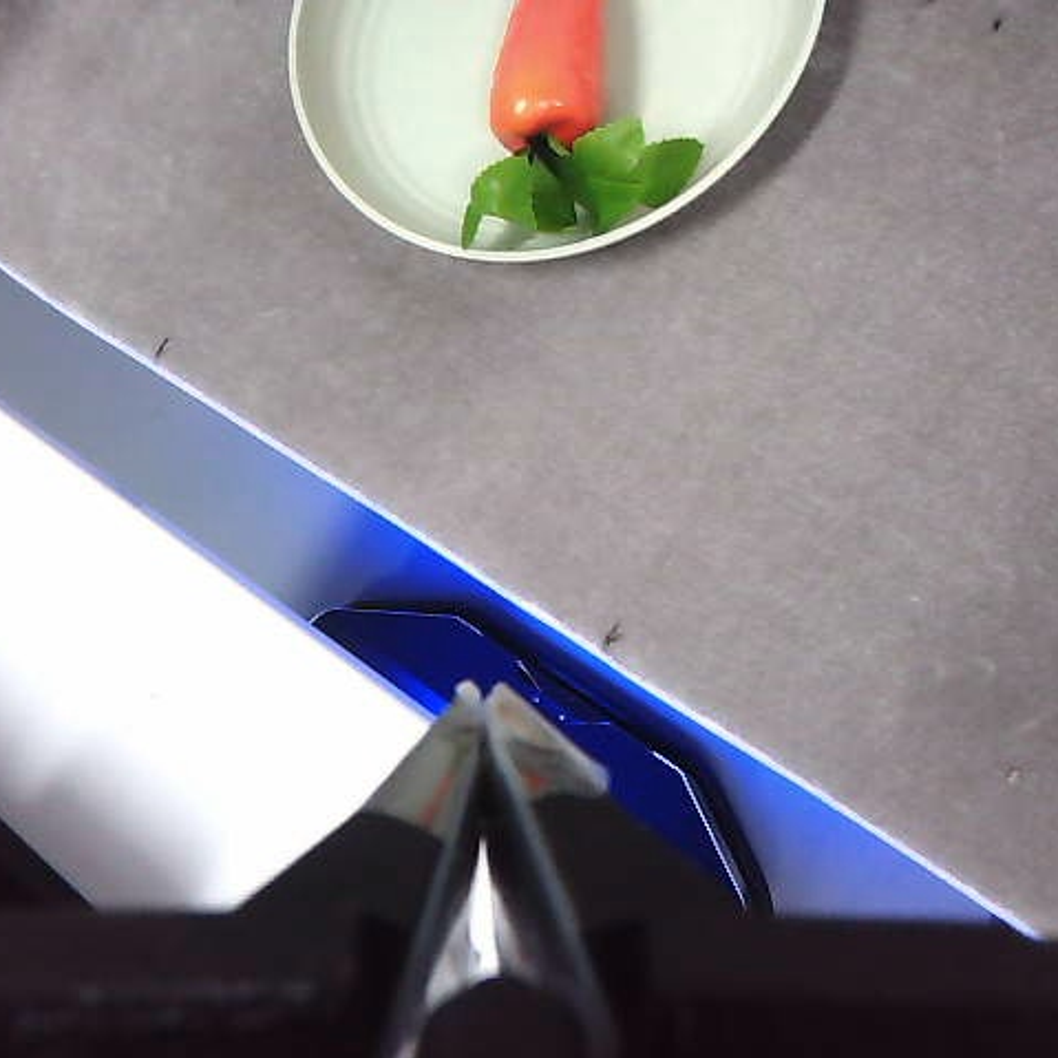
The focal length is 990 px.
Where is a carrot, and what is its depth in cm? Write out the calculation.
Location: (548, 67)
Endpoints: (493, 76), (604, 76)
Span in the image = 604 - 493 = 111 px
Real span ≈ 3.9 cm
Distance from the camera = focal length · real span / span in the image = 990 · 3.9 / 111 = 34.8 cm
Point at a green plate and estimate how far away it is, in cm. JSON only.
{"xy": [403, 111], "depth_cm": 40.2}
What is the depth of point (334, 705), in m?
0.363
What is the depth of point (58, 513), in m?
0.410
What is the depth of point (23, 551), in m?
0.410
